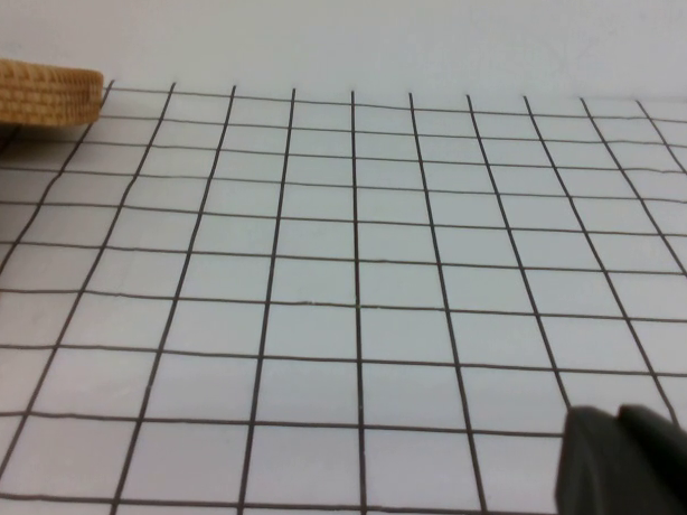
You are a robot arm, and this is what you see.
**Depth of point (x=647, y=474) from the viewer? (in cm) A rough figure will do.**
Approx. 9 cm.

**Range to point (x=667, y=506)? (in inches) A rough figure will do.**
Approx. 3 in.

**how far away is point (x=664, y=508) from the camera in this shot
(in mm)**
Approx. 83 mm.

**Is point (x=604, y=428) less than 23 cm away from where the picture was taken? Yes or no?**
Yes.

